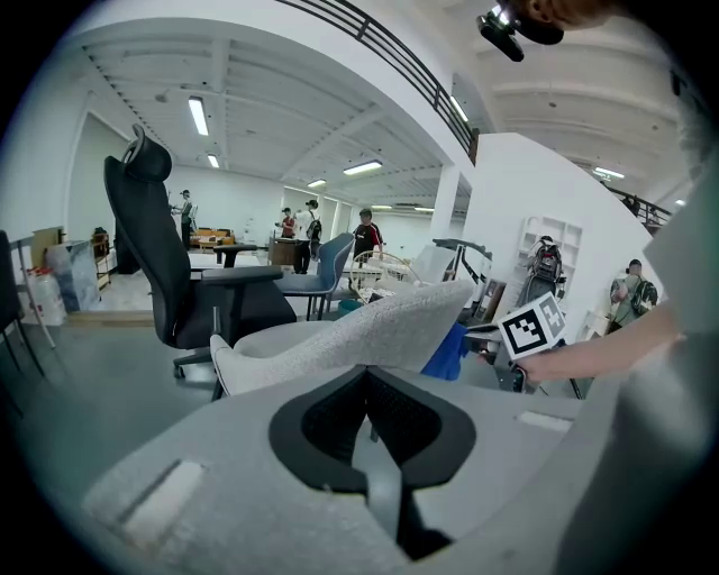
Tell which is farther away: the cloth at pixel column 451, row 354 or the backrest at pixel column 383, row 331.
a: the backrest
b: the cloth
b: the cloth
Is the surface at column 483, row 167 less than 5 metres from the camera?
a: Yes
b: No
a: Yes
Find the depth of the surface at column 215, row 192.
a: 3.73 metres
b: 6.96 metres
a: 3.73 metres
Report the depth value at the surface at column 402, row 226.
a: 5.77 metres
b: 2.91 metres
c: 11.41 metres
a: 5.77 metres
Give me the range from the camera to the surface at column 354, row 136.
a: 2.40 metres
b: 4.81 metres
c: 9.62 metres
a: 2.40 metres
Compare the depth of the surface at column 258, row 210 and the surface at column 348, row 306. Which is farther?
a: the surface at column 348, row 306
b: the surface at column 258, row 210
b: the surface at column 258, row 210
